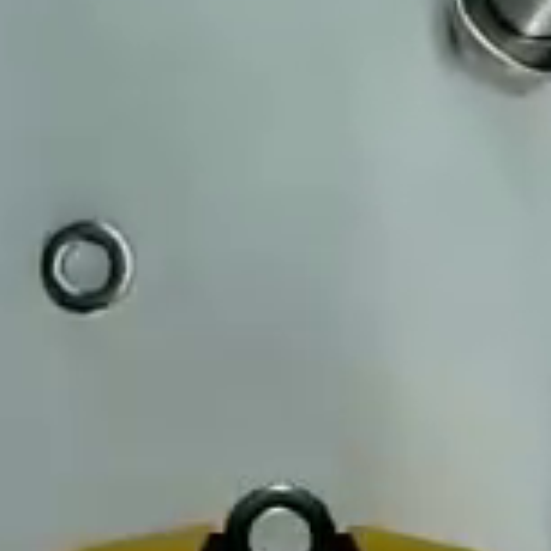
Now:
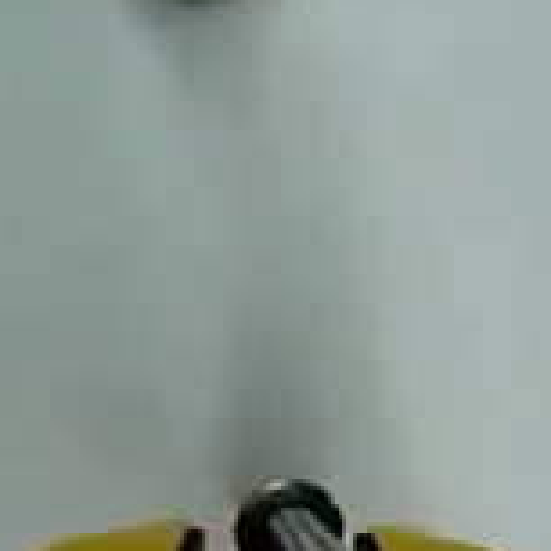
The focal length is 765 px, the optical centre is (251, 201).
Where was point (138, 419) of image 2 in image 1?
[462, 491]
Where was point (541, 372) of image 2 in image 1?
out of view
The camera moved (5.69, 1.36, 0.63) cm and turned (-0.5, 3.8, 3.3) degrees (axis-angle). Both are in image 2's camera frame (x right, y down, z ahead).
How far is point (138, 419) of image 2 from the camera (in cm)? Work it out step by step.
Match in image 1: (462, 491)
Lens distortion: too large to triangulate
Estimated depth ≈ 13.7 cm
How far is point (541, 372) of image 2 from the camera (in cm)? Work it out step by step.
Match in image 1: out of view, so can't triangulate
Estimated depth ≈ 14.4 cm
